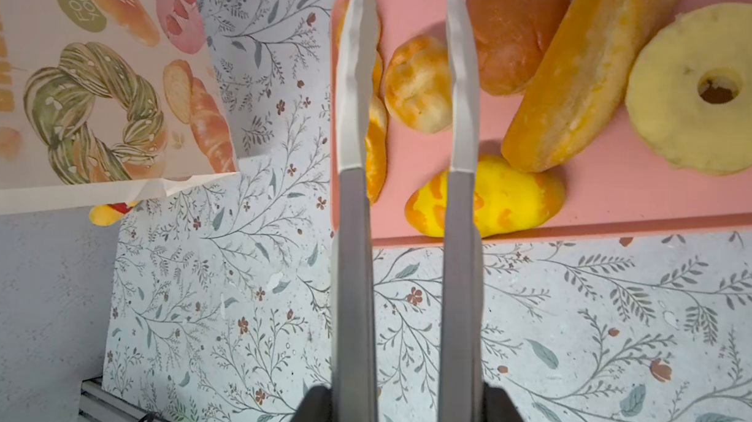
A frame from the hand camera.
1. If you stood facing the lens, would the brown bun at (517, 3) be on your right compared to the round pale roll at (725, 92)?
Yes
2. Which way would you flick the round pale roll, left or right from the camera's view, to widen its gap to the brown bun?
Right
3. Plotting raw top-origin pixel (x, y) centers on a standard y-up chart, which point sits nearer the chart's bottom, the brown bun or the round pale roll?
The brown bun
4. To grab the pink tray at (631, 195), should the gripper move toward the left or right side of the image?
Right
